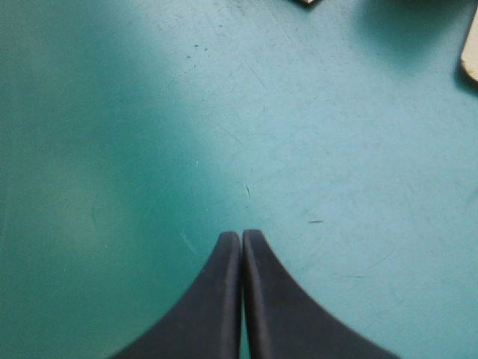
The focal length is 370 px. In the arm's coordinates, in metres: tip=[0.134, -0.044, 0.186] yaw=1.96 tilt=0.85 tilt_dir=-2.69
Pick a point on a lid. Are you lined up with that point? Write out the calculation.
Lid: pixel (470, 60)
Where the gripper would land if it went straight down: (255, 304)
Gap right in the picture ≈ 0.171 m
Gap up in the picture ≈ 0.166 m
Picture right, in the arm's axes = (cos(yaw), sin(yaw)) = (cos(1.96), sin(1.96)) = (-0.379, 0.925)
Picture up, in the arm's axes = (-sin(yaw), cos(yaw)) = (-0.925, -0.379)
Move = gap right * picture right + gap up * picture up = 0.171 * (-0.379, 0.925) + 0.166 * (-0.925, -0.379) = (-0.218, 0.095) m
Goal = tip + move = (0.134, -0.044) + (-0.218, 0.095) = (-0.084, 0.051) m
Length of the move = sqrt((-0.218)^2 + 0.095^2) = 0.238 m
Lined up (within 0.02 m)? 0.238 >= 0.02, so no
